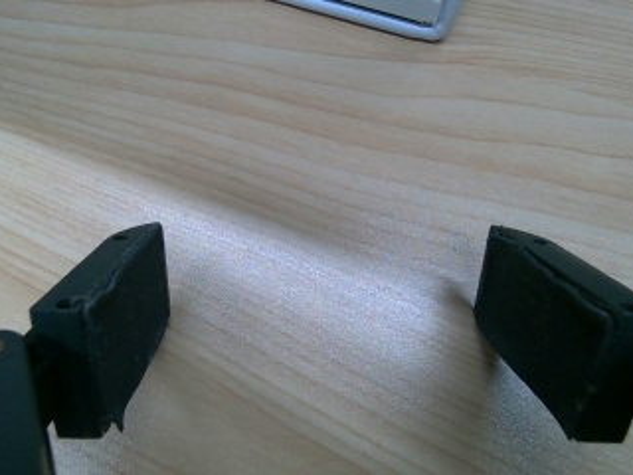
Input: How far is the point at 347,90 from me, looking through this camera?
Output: 0.139 meters
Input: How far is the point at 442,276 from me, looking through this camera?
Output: 0.111 meters
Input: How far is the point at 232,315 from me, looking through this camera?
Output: 0.102 meters
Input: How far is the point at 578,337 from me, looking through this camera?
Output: 0.068 meters
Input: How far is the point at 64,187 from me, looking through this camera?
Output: 0.116 meters
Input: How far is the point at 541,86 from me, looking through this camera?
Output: 0.145 meters
